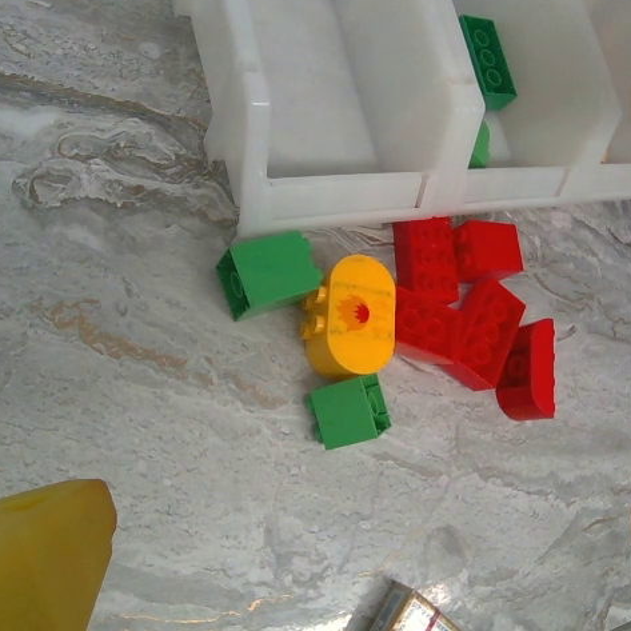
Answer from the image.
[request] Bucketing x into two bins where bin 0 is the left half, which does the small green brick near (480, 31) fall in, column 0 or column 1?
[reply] column 1
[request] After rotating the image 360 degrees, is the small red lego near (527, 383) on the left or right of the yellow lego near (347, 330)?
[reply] right
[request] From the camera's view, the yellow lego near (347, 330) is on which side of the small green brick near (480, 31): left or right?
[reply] left
